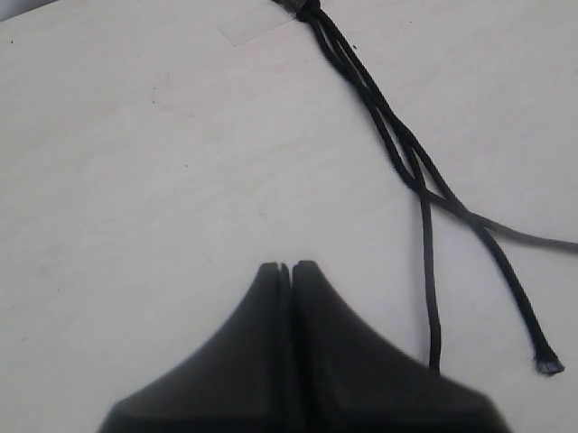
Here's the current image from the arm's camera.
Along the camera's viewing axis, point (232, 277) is 13 in out.
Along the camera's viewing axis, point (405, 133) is 15 in out.
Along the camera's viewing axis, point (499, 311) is 13 in out.
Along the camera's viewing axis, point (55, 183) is 14 in out.
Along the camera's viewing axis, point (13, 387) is 11 in out.
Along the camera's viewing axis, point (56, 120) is 15 in out.
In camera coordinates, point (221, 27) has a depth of 17 in.
